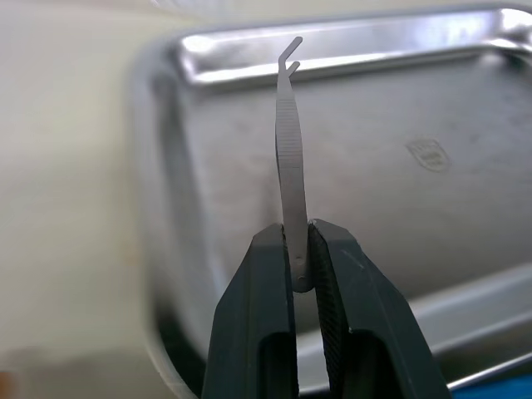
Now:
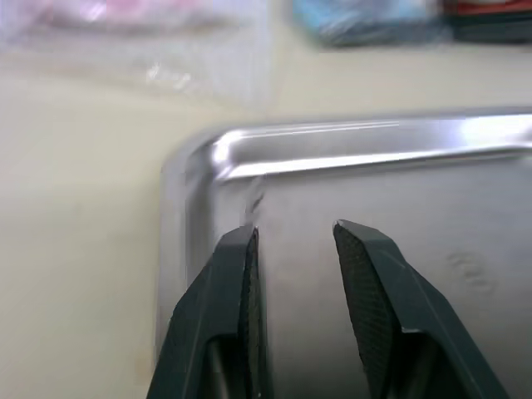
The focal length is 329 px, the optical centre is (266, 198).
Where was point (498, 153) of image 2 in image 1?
[460, 53]
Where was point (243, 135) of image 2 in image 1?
[208, 39]
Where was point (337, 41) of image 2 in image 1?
out of view
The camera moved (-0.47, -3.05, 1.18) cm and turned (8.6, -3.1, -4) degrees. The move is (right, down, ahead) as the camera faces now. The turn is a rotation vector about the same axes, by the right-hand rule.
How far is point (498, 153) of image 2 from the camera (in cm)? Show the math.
In image 1: (460, 53)
Lens distortion: small
With the camera's turn undone = (460, 53) rotated by (-8.6, 3.1, 4) degrees = (482, 119)
Parallax in y = 119 - 153 = -34 px
Pixels from centre = 119 - 198 = -79 px
Depth = (focal length * move down - pixels from centre * move ahead) / parallax = (329 * (-3.05) - (-79) * 1.18) / (-34) = (-1003.45 - (-93.22)) / (-34) = -910.23 / (-34) = 26.8 cm
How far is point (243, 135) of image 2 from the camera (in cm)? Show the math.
In image 1: (208, 39)
Lens distortion: small
With the camera's turn undone = (208, 39) rotated by (-8.6, 3.1, 4) degrees = (238, 94)
Parallax in y = 94 - 135 = -41 px
Pixels from centre = 94 - 198 = -104 px
Depth = (focal length * move down - pixels from centre * move ahead) / parallax = (329 * (-3.05) - (-104) * 1.18) / (-41) = (-1003.45 - (-122.72)) / (-41) = -880.73 / (-41) = 21.5 cm
